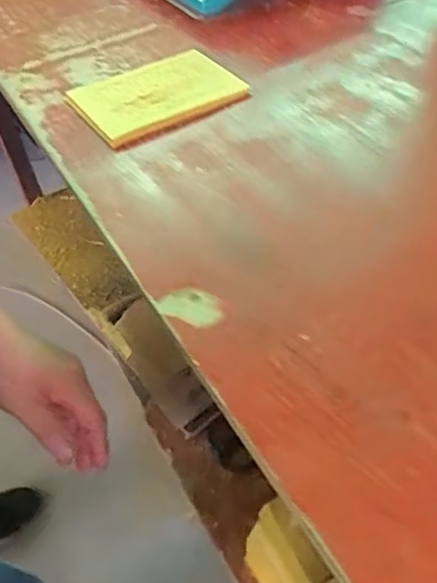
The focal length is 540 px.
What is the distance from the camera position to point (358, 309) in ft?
1.262

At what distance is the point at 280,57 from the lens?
0.604 metres

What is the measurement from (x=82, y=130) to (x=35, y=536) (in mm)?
927

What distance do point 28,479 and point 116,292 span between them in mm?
461

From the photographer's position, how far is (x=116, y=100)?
1.834 ft

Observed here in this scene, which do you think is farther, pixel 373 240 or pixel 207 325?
pixel 373 240

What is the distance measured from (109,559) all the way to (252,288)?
0.938 meters

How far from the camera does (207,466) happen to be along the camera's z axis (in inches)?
34.30

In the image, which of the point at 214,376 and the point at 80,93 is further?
the point at 80,93

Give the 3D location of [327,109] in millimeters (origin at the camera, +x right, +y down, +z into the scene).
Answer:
(109, -183, 529)

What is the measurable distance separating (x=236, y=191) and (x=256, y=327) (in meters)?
0.144

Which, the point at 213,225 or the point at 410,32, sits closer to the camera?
the point at 213,225

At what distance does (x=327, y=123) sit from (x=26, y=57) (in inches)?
14.83

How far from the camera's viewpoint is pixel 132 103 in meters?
0.551

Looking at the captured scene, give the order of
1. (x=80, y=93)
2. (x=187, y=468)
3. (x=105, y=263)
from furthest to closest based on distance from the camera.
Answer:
(x=105, y=263)
(x=187, y=468)
(x=80, y=93)

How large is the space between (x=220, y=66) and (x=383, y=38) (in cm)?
20.9

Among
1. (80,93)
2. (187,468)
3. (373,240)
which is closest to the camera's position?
(373,240)

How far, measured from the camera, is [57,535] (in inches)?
45.90

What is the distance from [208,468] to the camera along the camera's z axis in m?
0.870

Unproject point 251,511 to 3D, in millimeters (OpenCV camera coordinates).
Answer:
(50, 321, 834)

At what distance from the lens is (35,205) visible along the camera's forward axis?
1263 mm

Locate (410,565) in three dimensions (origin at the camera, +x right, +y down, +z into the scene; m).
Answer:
(0.095, 0.135, 0.276)

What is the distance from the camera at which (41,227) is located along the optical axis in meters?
1.213
